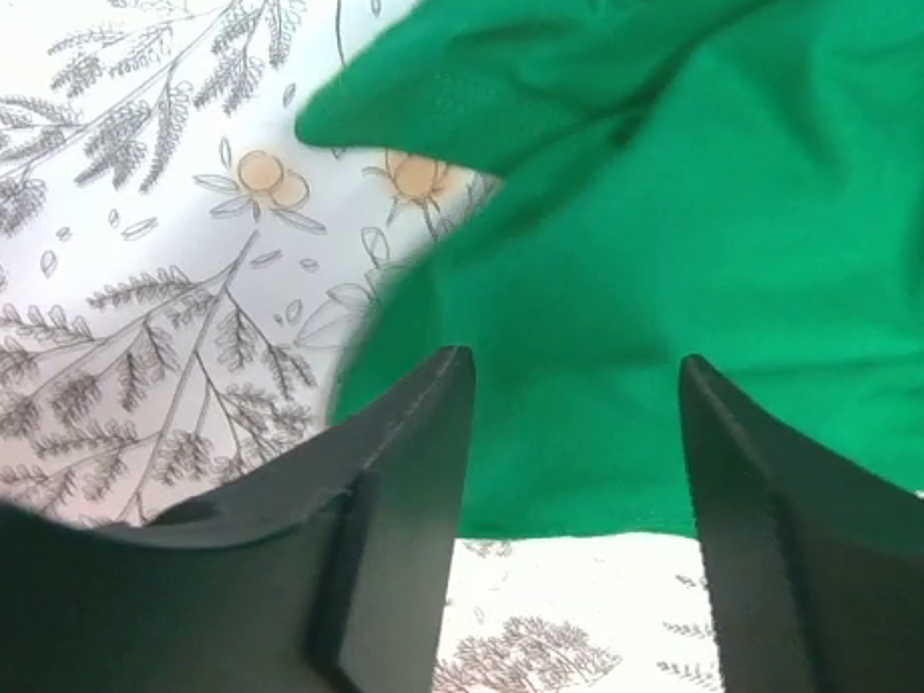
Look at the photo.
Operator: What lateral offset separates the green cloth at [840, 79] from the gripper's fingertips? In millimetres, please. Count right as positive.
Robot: 59
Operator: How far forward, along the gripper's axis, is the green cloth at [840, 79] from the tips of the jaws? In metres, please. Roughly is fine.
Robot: 0.06
